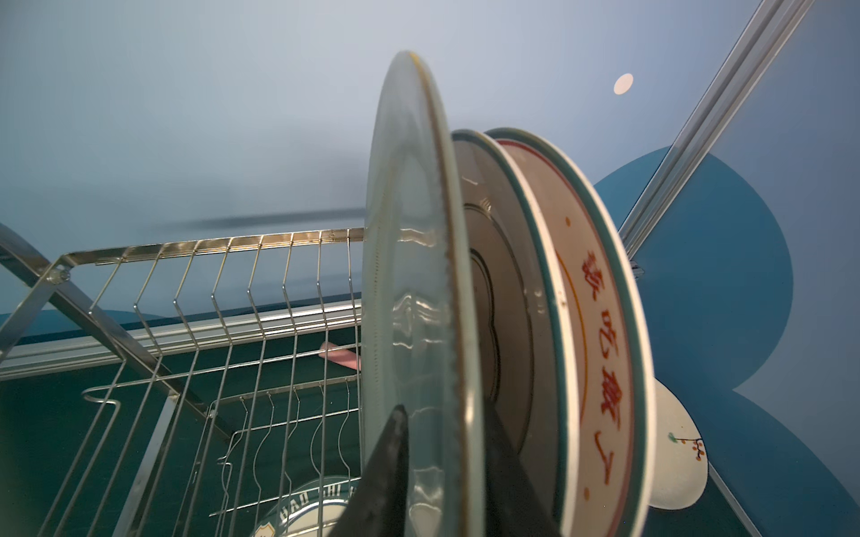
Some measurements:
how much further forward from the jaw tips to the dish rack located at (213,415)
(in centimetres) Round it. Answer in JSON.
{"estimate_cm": 19}
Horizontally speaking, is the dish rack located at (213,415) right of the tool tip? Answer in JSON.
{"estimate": false}
